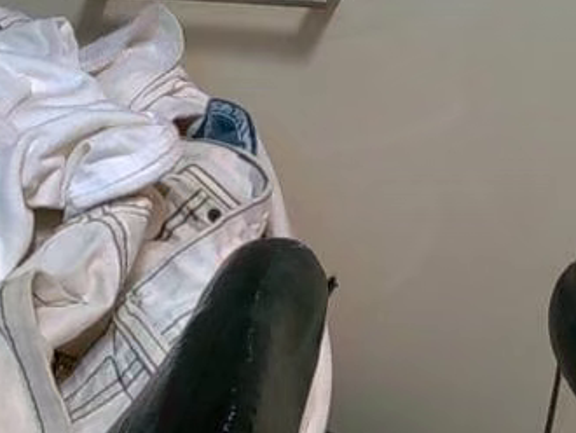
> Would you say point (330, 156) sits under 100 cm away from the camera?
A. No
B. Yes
B.
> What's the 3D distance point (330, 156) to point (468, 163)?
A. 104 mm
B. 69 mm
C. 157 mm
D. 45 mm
A.
